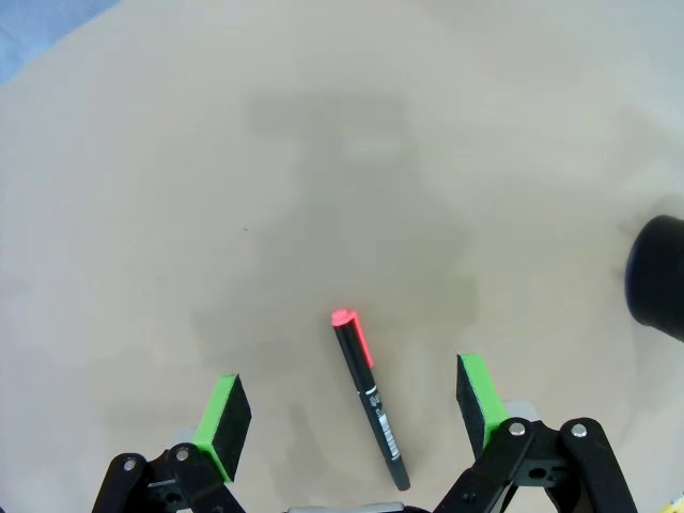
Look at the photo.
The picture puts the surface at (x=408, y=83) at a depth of nineteen centimetres.
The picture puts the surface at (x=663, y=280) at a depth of eighteen centimetres.
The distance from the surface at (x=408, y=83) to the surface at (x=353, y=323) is thirteen centimetres.
